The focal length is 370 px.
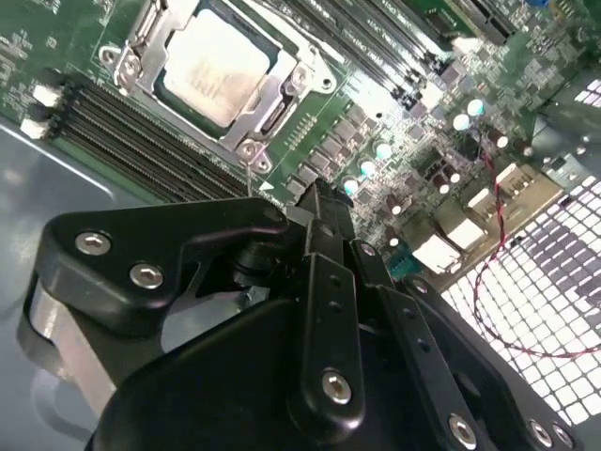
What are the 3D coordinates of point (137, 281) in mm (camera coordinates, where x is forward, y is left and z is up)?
(67, 29, -10)

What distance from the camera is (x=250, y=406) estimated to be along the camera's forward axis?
0.060 metres

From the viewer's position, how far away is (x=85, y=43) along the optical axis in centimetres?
18.0

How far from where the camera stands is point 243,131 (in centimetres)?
19.5

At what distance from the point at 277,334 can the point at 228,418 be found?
2.2cm

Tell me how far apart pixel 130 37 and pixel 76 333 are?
15.7 cm

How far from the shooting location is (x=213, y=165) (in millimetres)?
210

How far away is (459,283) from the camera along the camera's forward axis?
200 millimetres

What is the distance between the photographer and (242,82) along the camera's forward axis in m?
0.181

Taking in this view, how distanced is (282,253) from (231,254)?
1.5 centimetres

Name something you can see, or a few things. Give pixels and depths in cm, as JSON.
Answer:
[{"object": "cpu cover", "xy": [276, 104], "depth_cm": 18.8}]

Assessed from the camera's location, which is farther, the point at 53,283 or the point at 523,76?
the point at 523,76

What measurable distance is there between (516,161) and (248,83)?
0.470 feet

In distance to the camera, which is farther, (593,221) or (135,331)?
(593,221)

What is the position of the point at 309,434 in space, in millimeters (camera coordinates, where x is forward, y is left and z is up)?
(58, -2, -33)

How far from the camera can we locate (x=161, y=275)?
0.071 m

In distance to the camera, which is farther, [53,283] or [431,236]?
[431,236]

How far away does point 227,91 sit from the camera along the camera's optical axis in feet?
0.603
